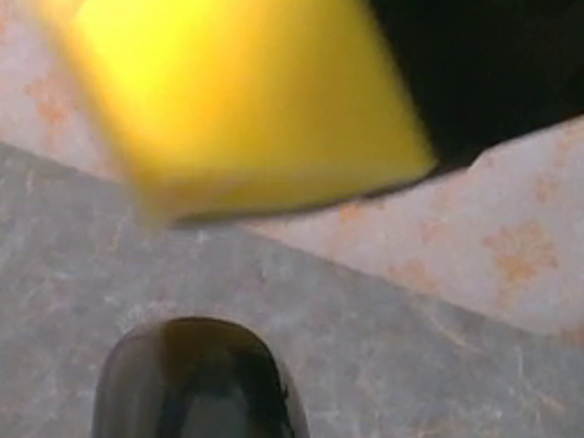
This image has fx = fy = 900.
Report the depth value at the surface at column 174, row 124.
80 mm
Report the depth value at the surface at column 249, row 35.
95 mm
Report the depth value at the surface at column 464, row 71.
140 mm
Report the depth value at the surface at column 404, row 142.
120 mm
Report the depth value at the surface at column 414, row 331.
638 mm
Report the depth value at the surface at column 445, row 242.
742 mm
